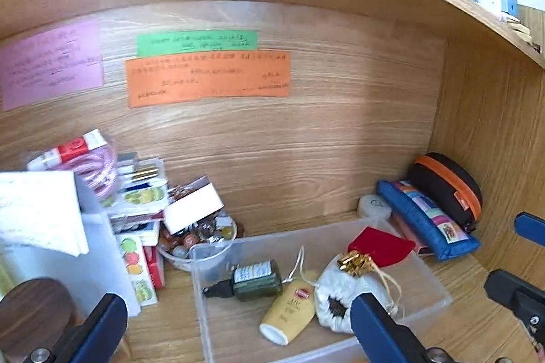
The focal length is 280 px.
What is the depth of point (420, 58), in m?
0.350
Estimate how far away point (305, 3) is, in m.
0.272
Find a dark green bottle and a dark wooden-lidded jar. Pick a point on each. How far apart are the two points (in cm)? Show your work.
Dark green bottle: at (256, 287), depth ≈ 30.8 cm
Dark wooden-lidded jar: at (32, 320), depth ≈ 17.2 cm
Difference across the image ≈ 18.7 cm
Depth difference = 30.8 - 17.2 = 13.6 cm
Distance = √(difference across the image² + depth difference²) = √(18.7² + 13.6²) = 23.1 cm
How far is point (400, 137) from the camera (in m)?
0.436
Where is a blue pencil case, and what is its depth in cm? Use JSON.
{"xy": [427, 219], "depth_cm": 37.1}
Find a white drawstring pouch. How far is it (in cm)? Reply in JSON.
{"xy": [340, 296], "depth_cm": 27.5}
